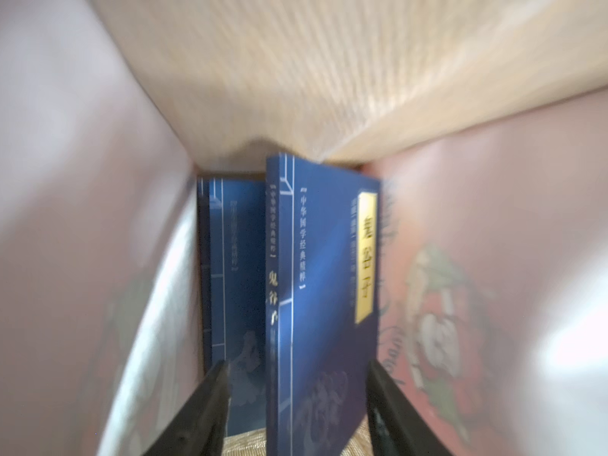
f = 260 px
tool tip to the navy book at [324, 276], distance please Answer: About 0.056 m
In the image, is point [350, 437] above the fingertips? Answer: No
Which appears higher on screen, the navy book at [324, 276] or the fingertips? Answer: The navy book at [324, 276]
